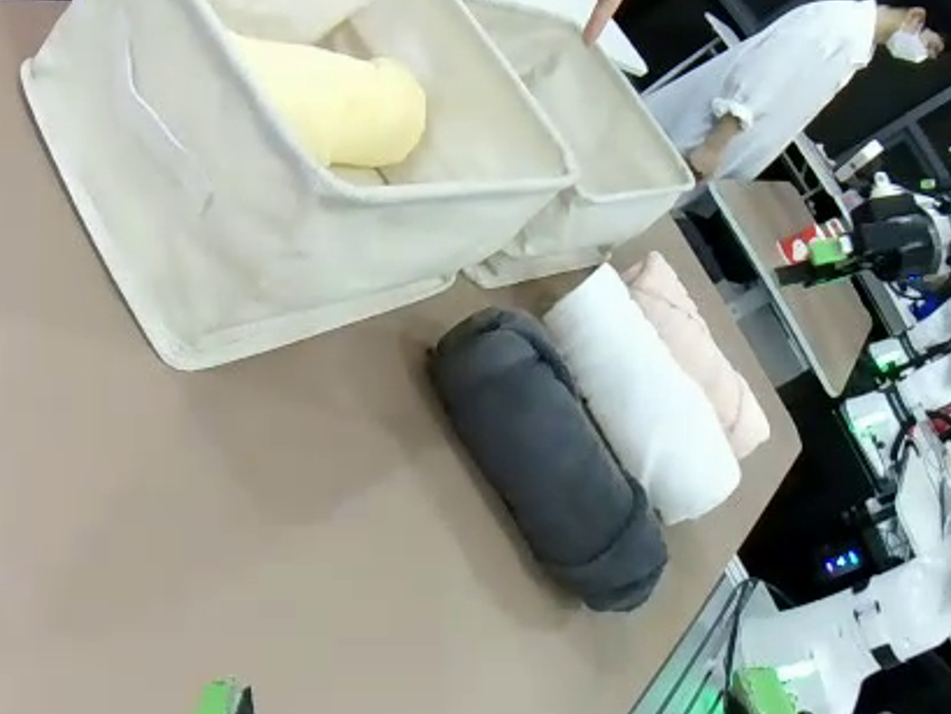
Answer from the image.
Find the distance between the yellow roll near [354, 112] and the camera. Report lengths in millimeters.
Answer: About 515 millimeters
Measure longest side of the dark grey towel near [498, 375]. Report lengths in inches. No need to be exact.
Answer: About 8 inches
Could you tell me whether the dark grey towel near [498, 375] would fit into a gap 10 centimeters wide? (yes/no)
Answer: Yes
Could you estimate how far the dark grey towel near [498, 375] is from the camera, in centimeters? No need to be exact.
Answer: About 51 centimeters
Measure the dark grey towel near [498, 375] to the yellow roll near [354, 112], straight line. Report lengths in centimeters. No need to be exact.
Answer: About 20 centimeters
